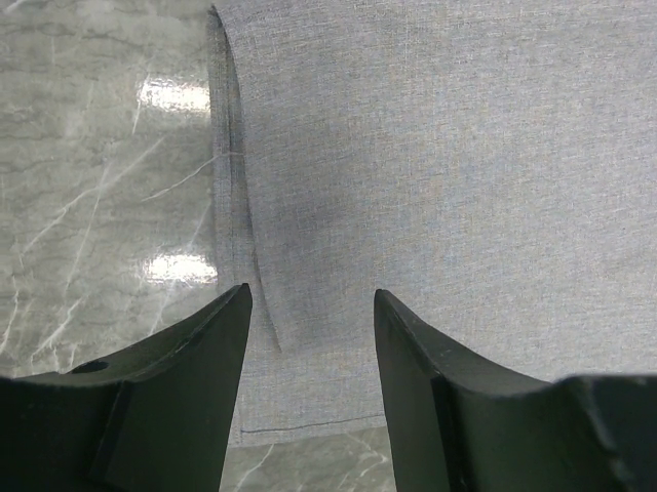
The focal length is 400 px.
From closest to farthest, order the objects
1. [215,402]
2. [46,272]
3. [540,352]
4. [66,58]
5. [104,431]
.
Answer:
[104,431]
[215,402]
[66,58]
[46,272]
[540,352]

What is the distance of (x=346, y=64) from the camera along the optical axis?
221 millimetres

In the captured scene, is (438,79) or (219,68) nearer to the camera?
(219,68)

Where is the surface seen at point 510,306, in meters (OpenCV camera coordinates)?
(0.134, 0.043, 0.293)

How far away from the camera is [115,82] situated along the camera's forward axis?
0.653ft

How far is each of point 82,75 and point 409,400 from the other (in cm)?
21.1

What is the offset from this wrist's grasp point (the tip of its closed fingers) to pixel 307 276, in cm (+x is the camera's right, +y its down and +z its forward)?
(-0.6, 0.0, 10.1)

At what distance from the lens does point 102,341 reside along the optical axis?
232 millimetres

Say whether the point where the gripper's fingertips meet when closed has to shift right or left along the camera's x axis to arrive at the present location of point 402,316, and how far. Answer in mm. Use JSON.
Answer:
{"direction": "right", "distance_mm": 27}

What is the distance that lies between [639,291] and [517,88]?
20.0 centimetres

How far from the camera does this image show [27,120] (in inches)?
7.68

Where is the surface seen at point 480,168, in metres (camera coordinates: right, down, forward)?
(0.099, -0.051, 0.257)

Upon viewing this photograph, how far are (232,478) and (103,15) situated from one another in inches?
11.42

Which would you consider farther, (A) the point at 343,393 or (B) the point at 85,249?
(A) the point at 343,393

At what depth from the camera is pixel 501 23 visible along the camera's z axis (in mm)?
235

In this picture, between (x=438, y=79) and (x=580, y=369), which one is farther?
(x=580, y=369)

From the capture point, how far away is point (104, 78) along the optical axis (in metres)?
0.198

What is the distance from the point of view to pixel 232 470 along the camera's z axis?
0.278 metres

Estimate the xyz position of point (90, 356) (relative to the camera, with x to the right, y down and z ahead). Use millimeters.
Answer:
(-138, 63, 233)

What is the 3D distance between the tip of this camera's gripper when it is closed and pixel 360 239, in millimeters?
108

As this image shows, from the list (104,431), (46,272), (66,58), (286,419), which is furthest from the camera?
(286,419)

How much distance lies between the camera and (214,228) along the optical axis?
0.229 m

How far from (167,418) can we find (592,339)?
1.142 ft

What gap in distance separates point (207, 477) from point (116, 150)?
17.2 centimetres

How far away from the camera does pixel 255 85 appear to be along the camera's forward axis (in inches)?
8.42

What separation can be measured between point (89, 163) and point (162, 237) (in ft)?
0.171

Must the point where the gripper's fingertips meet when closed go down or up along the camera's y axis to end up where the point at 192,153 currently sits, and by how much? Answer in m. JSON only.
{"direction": "up", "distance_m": 0.069}
